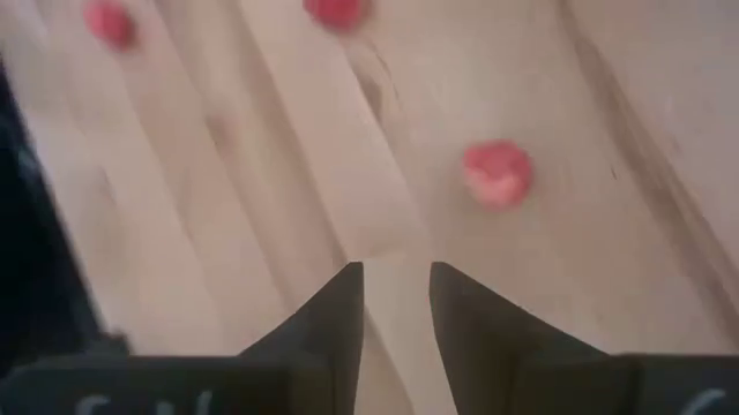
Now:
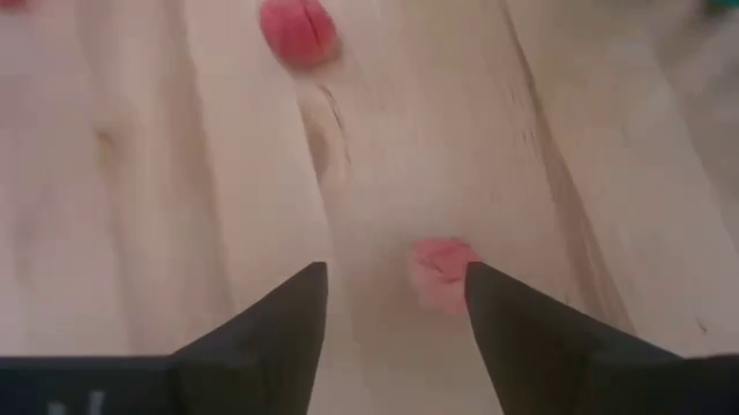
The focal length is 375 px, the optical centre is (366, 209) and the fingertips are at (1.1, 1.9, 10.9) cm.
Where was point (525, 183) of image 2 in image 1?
[558, 76]
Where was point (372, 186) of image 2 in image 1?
[422, 113]
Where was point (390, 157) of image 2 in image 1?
[432, 85]
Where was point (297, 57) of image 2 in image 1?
[336, 19]
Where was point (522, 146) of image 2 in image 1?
[550, 43]
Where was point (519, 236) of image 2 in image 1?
[557, 125]
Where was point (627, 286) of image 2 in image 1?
[670, 145]
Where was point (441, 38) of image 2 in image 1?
out of view
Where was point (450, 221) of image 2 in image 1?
[494, 127]
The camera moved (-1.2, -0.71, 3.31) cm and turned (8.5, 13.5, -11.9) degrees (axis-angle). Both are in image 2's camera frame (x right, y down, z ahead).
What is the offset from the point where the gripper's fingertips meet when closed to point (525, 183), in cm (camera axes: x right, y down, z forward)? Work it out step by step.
In image 1: (558, 76)
Lens distortion: small
Without the rotation = (558, 76) rotated by (-8.5, -13.5, 11.9) degrees = (468, 173)
Shift in x = 468 - 525 = -57 px
Pixels from centre = 468 - 366 = 102 px
Depth = (focal length × move right - pixels from centre × move ahead) / shift = (375 × (-1.2) - 102 × 3.31) / (-57) = (-450 - 337.62) / (-57) = -787.62 / (-57) = 13.8 cm
Right of the camera = (x - centre x) × depth / focal length = (525 - 366) × 13.8 / 375 = 5.9 cm
Down from the camera = (y - centre y) × depth / focal length = (183 - 209) × 13.8 / 375 = -1.0 cm
From the fingertips = (right, down, depth) - fingertips = (5.9, -1.0, 13.8) - (1.1, 1.9, 10.9) = (4.8, -2.9, 2.9) cm
Is that point where the fingertips would close? no
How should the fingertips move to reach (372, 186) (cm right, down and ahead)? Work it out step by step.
In image 1: (422, 113)
Lens distortion: small
Without the rotation = (422, 113) rotated by (-8.5, -13.5, 11.9) degrees = (346, 175)
Shift in x = 346 - 372 = -26 px
Pixels from centre = 346 - 366 = -20 px
Depth = (focal length × move right - pixels from centre × move ahead) / shift = (375 × (-1.2) - (-20) × 3.31) / (-26) = (-450 - (-66.2)) / (-26) = -383.8 / (-26) = 14.8 cm
Right of the camera = (x - centre x) × depth / focal length = (372 - 366) × 14.8 / 375 = 0.2 cm
Down from the camera = (y - centre y) × depth / focal length = (186 - 209) × 14.8 / 375 = -0.9 cm
From the fingertips = (right, down, depth) - fingertips = (0.2, -0.9, 14.8) - (1.1, 1.9, 10.9) = (-0.9, -2.8, 3.9) cm
Is that point where the fingertips would close? no
